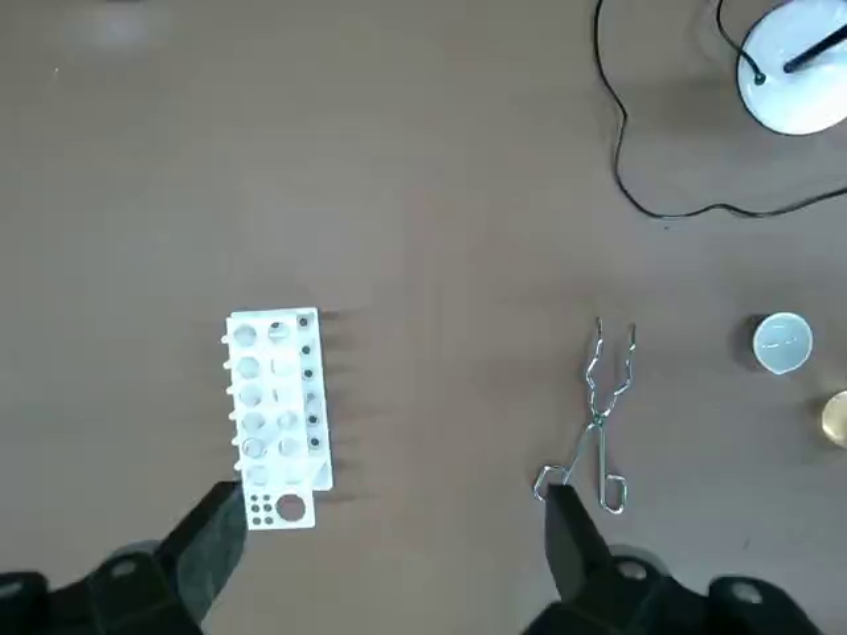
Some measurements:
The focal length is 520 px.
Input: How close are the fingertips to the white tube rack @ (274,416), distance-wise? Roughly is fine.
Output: From the fingertips, the distance to the white tube rack @ (274,416) comes to 15 inches.
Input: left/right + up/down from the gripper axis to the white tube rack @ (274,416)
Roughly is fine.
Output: The alignment correction needed for the white tube rack @ (274,416) in the gripper frame is 6 inches left and 3 inches down.
